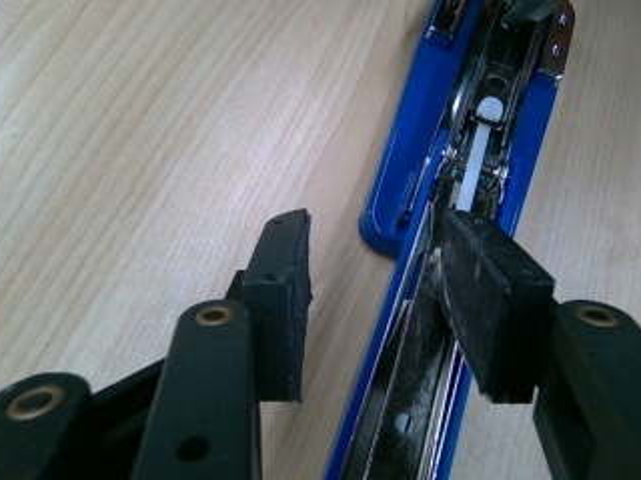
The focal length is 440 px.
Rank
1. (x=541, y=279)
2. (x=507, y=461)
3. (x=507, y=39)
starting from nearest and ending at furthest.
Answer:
(x=541, y=279)
(x=507, y=461)
(x=507, y=39)

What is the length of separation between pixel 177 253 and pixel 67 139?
5.9 cm

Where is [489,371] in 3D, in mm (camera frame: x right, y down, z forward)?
(29, 23, 75)

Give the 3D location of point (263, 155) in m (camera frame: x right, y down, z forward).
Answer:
(-0.020, -0.030, 0.156)

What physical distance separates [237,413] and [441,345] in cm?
5.8

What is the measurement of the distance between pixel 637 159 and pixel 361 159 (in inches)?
4.38

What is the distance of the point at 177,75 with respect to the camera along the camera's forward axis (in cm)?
16.6

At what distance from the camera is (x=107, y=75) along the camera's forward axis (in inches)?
6.43

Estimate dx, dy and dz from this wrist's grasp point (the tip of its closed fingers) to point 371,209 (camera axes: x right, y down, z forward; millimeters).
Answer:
(4, -12, 29)

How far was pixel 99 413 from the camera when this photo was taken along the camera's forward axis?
6.6 centimetres

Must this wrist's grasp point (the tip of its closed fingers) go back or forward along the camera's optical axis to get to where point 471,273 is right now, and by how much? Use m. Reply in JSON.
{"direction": "back", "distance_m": 0.030}

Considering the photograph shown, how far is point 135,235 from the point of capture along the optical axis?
0.142 meters

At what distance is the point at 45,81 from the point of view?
16.0 centimetres

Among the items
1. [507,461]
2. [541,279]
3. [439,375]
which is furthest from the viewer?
[507,461]

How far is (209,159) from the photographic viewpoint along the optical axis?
15.4cm

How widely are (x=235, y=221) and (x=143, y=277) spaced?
34 millimetres

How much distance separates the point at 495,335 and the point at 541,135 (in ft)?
0.361

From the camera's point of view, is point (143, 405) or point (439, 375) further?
point (439, 375)

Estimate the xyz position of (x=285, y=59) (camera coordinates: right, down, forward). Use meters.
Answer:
(-0.014, -0.072, 0.172)

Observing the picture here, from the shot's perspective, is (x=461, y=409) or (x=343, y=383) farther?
(x=343, y=383)

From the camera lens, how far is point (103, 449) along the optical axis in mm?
64

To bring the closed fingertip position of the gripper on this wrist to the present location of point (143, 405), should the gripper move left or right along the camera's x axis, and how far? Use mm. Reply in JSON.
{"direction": "left", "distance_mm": 42}

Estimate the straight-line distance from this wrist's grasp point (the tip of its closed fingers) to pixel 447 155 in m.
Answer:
0.037

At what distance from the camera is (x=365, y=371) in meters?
0.109

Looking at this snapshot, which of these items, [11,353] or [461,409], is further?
[11,353]

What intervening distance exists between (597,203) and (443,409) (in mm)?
109

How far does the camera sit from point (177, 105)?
161 millimetres
